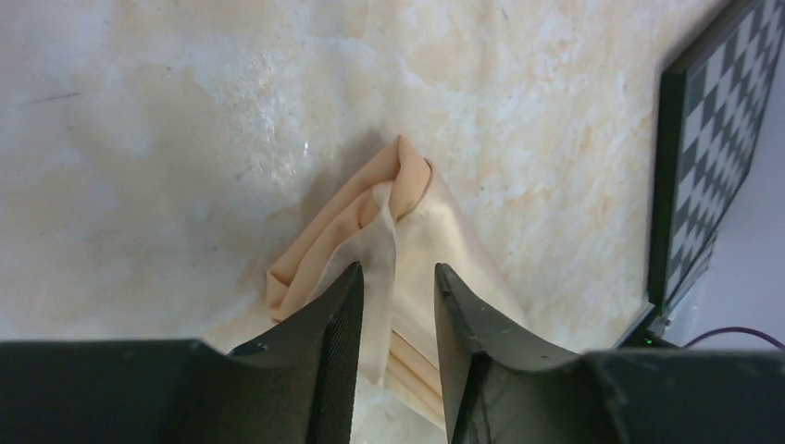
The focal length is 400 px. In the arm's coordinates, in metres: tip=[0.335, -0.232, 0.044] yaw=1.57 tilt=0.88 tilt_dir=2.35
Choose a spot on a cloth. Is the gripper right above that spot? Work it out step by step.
Cloth: pixel (391, 224)
Going straight down, the gripper lands at: (355, 252)
Offset right in the picture ≈ 0.001 m
Offset up in the picture ≈ 0.017 m
Picture right, in the arm's axes = (cos(yaw), sin(yaw)) = (cos(1.57), sin(1.57)) = (0.001, 1.000)
Picture up, in the arm's axes = (-sin(yaw), cos(yaw)) = (-1.000, 0.001)
Move = offset right × picture right + offset up × picture up = 0.001 × (0.001, 1.000) + 0.017 × (-1.000, 0.001) = (-0.017, 0.001) m
Goal = tip + move = (0.335, -0.232) + (-0.017, 0.001) = (0.318, -0.231) m
Length of the move = √((-0.017)² + 0.001²) = 0.017 m
Lined up (within 0.02 m)? 0.017 < 0.02, so yes
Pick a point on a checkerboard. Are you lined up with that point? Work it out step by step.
Checkerboard: pixel (715, 85)
Going straight down, the gripper lands at: (355, 252)
Offset right in the picture ≈ 0.383 m
Offset up in the picture ≈ 0.075 m
Picture right, in the arm's axes = (cos(yaw), sin(yaw)) = (cos(1.57), sin(1.57)) = (0.001, 1.000)
Picture up, in the arm's axes = (-sin(yaw), cos(yaw)) = (-1.000, 0.001)
Move = offset right × picture right + offset up × picture up = 0.383 × (0.001, 1.000) + 0.075 × (-1.000, 0.001) = (-0.075, 0.383) m
Goal = tip + move = (0.335, -0.232) + (-0.075, 0.383) = (0.260, 0.151) m
Length of the move = √((-0.075)² + 0.383²) = 0.390 m
Lined up (within 0.02 m)? 0.390 ≥ 0.02, so no
